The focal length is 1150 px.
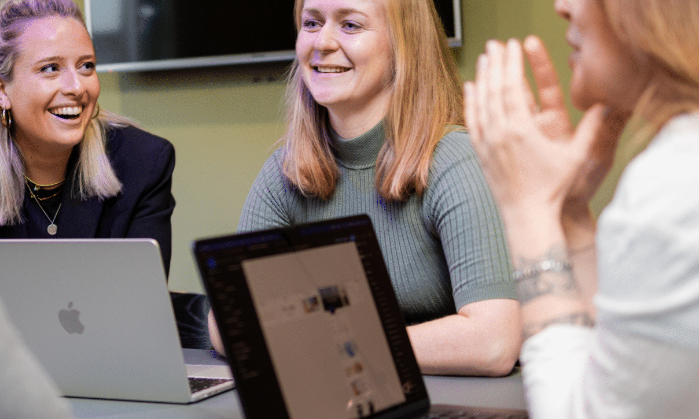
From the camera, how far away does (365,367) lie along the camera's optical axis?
1284 millimetres

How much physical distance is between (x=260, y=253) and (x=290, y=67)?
213 centimetres

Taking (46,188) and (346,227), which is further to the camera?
(46,188)

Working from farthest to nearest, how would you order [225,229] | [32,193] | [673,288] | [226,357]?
[225,229]
[32,193]
[226,357]
[673,288]

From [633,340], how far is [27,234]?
168cm

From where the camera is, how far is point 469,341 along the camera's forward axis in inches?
62.4

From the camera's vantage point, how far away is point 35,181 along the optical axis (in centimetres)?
241

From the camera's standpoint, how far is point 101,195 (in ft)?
7.83

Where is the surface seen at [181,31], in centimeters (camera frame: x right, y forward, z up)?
(-51, 348, 54)

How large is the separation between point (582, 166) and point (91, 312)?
0.67 metres

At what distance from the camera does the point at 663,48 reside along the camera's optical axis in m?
0.96

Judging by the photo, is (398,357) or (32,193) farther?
(32,193)

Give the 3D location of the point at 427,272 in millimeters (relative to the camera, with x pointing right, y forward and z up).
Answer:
(129, 1900, -104)

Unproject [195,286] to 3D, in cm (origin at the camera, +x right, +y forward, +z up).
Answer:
(-49, 362, -24)

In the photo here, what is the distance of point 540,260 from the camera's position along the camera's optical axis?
3.65 feet

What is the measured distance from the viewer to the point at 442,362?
1.59 metres

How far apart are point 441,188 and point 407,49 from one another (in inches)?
13.0

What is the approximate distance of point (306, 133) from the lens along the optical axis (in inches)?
81.5

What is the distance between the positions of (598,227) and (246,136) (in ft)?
8.29

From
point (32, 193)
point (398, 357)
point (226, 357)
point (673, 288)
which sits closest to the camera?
point (673, 288)

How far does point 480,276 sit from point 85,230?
981 mm

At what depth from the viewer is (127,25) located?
3566mm

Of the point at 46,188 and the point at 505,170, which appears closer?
the point at 505,170
